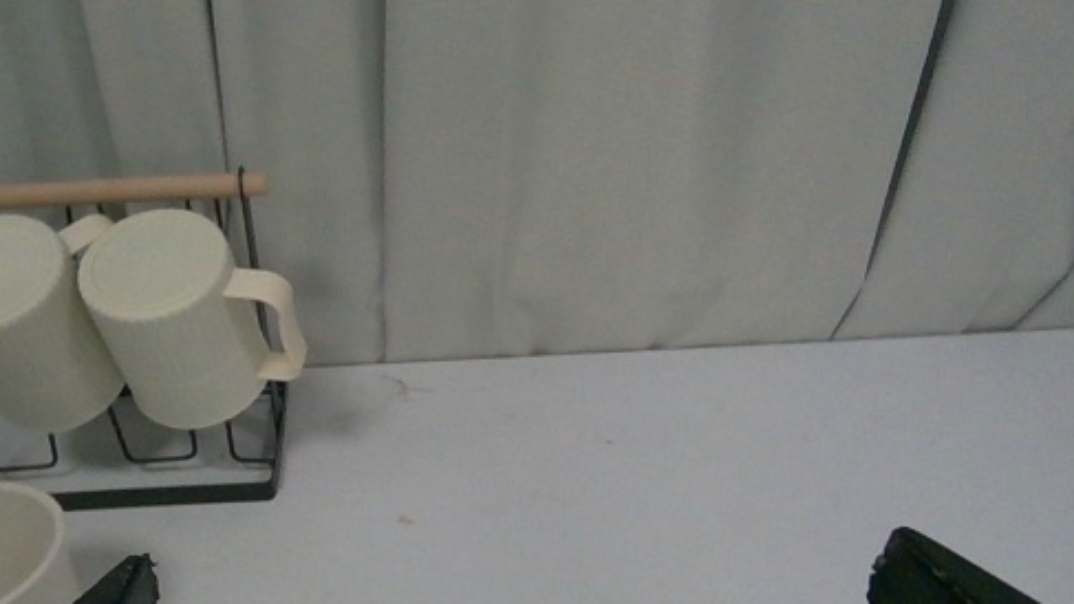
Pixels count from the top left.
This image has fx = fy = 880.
true width of the cup located at (166, 292):
0.088 meters.
